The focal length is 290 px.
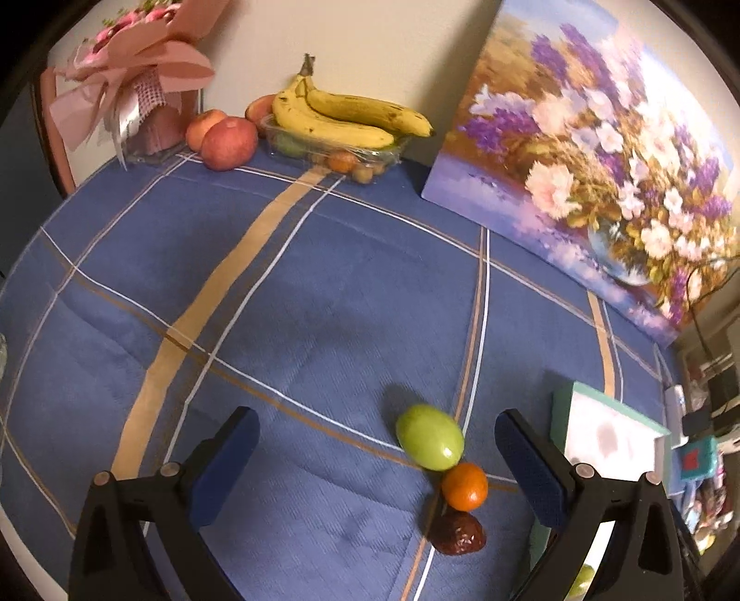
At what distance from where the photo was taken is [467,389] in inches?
8.72

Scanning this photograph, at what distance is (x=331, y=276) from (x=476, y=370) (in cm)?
14.9

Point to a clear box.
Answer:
[370, 155]

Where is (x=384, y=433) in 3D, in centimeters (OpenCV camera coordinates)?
(0.7, 7.6, 19.1)

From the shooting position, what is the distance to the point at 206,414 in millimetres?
166

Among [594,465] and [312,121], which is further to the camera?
[312,121]

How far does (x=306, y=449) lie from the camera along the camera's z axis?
17.4cm

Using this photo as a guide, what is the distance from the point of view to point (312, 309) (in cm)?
22.4

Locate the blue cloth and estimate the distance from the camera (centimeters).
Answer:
(296, 296), 22.6 centimeters

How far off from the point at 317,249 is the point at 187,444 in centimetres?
19.8

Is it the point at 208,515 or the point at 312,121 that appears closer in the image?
the point at 208,515

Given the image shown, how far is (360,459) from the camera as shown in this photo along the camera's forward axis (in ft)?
0.586

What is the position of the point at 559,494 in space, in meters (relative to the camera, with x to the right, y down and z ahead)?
(0.052, 0.048, 0.057)

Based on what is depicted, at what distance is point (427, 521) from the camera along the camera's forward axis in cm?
16.5

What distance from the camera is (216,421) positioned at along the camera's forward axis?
165 millimetres

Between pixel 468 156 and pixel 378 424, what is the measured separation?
30.7 cm

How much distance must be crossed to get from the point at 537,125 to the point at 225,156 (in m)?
0.372

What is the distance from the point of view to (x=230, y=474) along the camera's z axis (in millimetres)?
75

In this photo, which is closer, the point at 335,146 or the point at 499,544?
the point at 499,544
